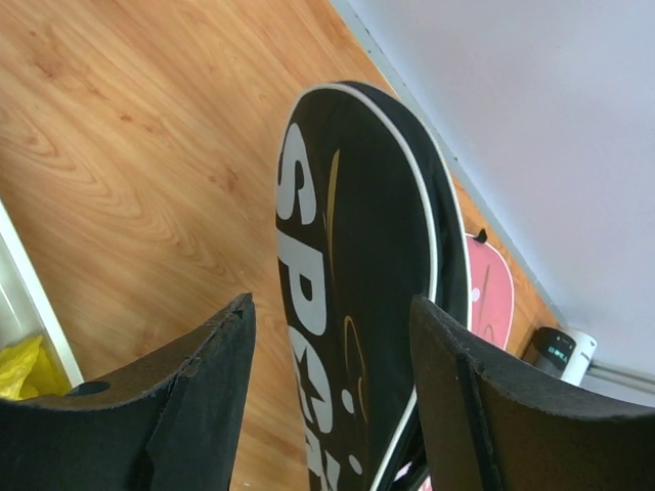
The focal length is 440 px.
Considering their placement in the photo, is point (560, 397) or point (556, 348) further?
point (556, 348)

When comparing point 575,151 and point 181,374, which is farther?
point 575,151

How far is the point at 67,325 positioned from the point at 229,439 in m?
0.350

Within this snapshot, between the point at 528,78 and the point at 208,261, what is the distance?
39.8 cm

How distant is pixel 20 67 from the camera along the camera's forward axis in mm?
364

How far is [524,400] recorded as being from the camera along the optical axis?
6.5 centimetres

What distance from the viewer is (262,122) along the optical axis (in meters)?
0.482

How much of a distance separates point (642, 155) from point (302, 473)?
538mm

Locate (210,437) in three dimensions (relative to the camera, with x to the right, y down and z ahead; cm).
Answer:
(-2.5, 4.0, 9.3)

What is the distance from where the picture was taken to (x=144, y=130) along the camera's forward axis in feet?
1.369

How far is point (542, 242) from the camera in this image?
2.321 ft

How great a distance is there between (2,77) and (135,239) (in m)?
0.165

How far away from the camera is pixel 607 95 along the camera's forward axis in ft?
1.454

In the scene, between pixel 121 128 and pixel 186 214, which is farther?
pixel 186 214

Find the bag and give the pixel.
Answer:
(355,224)

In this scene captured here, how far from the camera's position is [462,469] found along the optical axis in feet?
0.284

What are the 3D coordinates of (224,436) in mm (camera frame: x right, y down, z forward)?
(-25, 46, 106)

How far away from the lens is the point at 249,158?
1.563 ft
